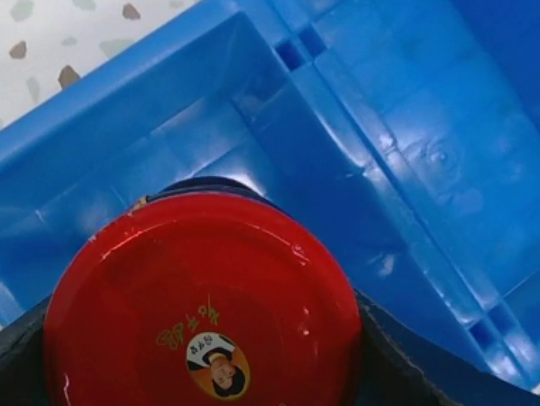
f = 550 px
Give me the range from the camera to the point at (489, 395). Answer: Close to 3.0 in.
Give the pixel coordinates of the red-capped jar. Answer: (203, 345)
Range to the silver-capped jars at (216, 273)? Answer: I can't see the silver-capped jars here.
The point at (339, 78) closer than the point at (78, 349)? Reply YES or NO. Answer: NO
